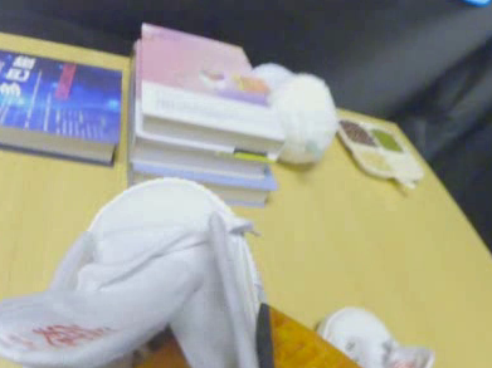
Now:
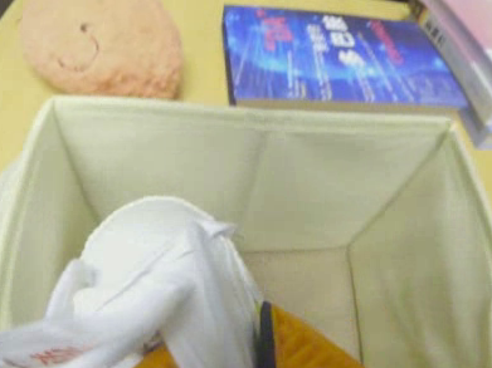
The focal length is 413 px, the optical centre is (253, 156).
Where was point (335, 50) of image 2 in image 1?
[0, 82]
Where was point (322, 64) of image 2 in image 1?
out of view
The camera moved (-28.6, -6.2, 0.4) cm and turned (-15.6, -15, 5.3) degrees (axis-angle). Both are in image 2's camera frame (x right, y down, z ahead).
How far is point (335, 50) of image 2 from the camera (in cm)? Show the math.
Same point in image 1: (0, 82)
Lens distortion: too large to triangulate
Depth by eye ≈ 43.2 cm
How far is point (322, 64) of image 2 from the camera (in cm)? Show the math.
Same point in image 1: out of view, so can't triangulate
Depth by eye ≈ 41.1 cm
